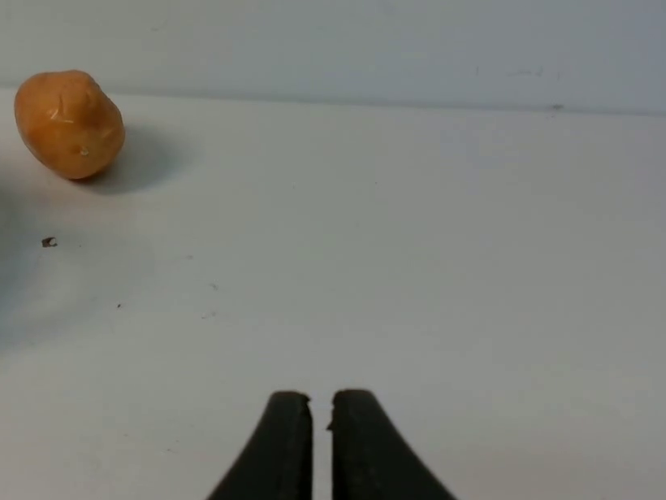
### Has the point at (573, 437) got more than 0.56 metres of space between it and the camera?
no

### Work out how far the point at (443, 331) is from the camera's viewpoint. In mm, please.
357 millimetres

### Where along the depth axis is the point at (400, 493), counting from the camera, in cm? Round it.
8 centimetres

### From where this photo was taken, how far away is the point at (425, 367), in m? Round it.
0.34 metres

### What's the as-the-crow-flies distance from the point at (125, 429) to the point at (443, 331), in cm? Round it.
15 centimetres

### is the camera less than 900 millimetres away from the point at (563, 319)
yes

